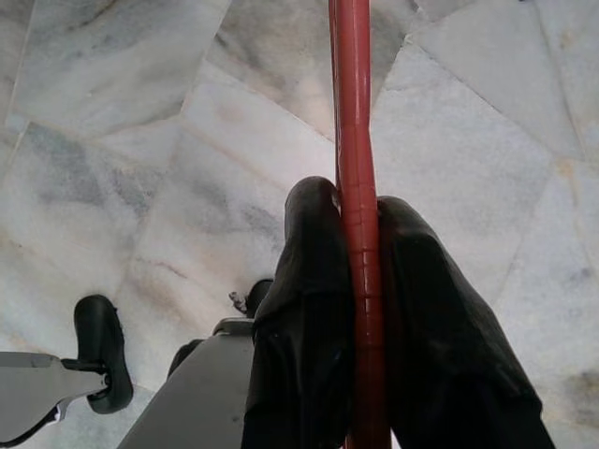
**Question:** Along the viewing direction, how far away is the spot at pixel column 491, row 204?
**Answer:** About 63.7cm.

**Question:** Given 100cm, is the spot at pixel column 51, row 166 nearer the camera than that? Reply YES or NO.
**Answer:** YES.

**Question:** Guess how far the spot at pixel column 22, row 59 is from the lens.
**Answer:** About 64.8cm.

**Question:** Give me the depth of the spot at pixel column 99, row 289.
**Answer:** About 62.6cm.

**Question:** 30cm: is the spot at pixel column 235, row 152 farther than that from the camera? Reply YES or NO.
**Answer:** YES.

